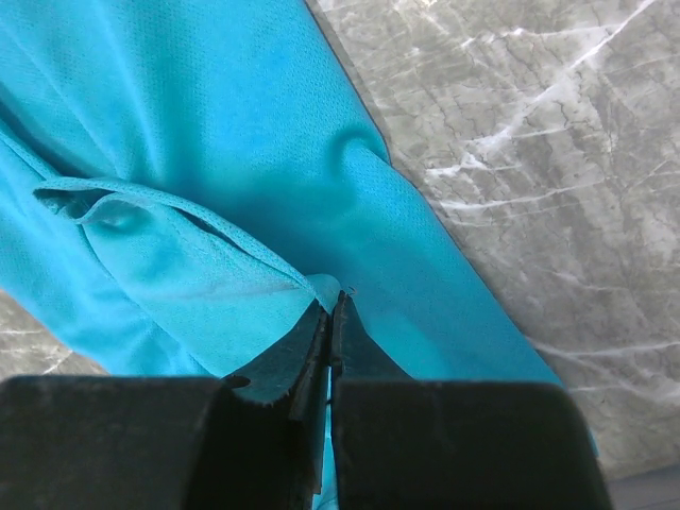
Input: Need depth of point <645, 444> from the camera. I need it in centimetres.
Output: 19.7
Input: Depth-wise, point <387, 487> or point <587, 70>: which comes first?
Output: point <387, 487>
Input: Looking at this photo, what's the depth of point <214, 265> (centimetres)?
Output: 18.0
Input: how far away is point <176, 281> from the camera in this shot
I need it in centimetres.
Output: 18.9
